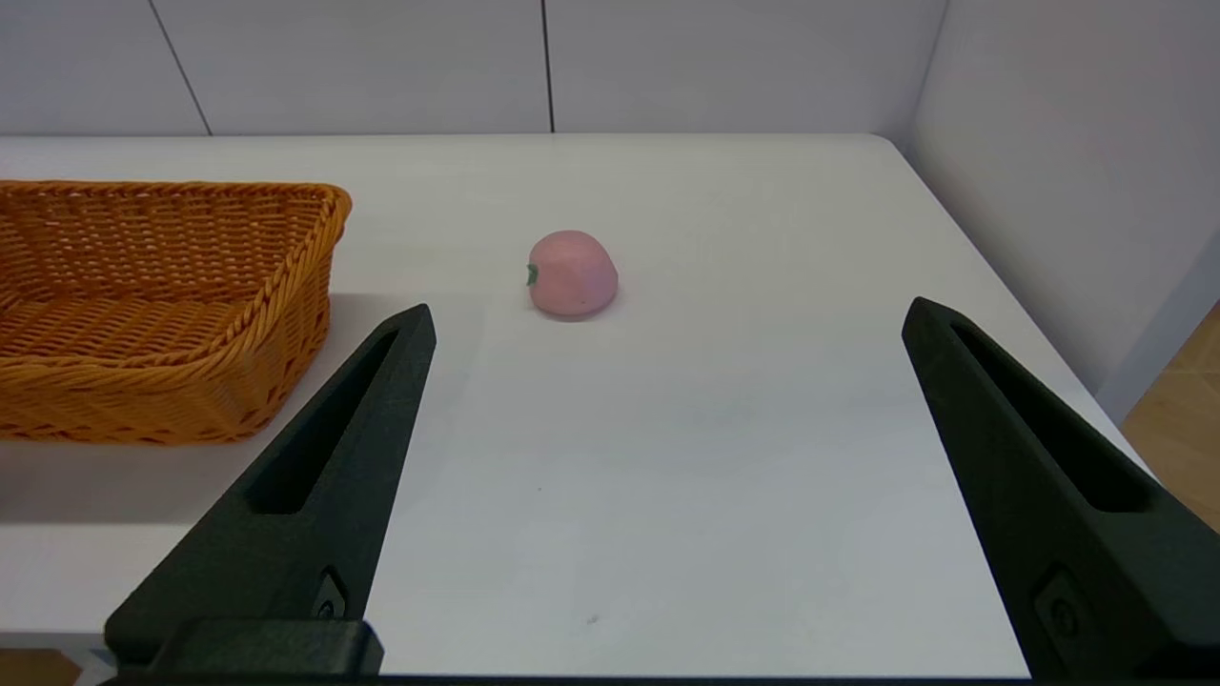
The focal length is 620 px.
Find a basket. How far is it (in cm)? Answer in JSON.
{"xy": [162, 304], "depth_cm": 45.0}
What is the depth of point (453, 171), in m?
0.609
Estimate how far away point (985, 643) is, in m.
0.262
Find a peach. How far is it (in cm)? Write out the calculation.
Position in the image: (572, 272)
Endpoints: (573, 230), (573, 320)
Span in the image = 320 − 230 = 90 px
True span ≈ 6.4 cm
Distance = focal length × true span ÷ span in the image = 620 × 6.4 ÷ 90 = 44.1 cm
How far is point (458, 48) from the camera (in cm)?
61.4
